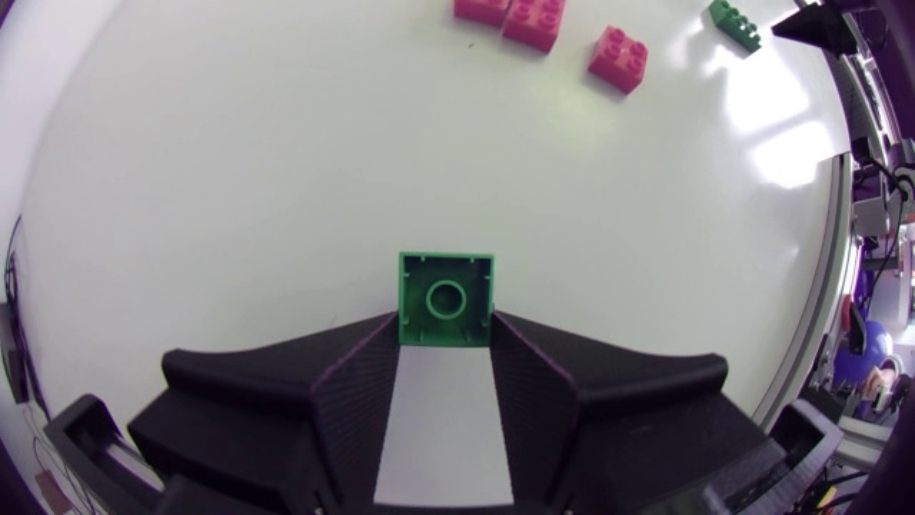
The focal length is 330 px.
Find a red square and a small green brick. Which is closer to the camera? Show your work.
Red square: pixel (621, 52), depth ≈ 14.8 cm
Small green brick: pixel (446, 279), depth ≈ 11.0 cm
Compare the depths: 11.0 < 14.8
Closer: small green brick
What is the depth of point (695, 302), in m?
0.157
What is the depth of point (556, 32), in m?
0.152
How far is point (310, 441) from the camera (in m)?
0.039
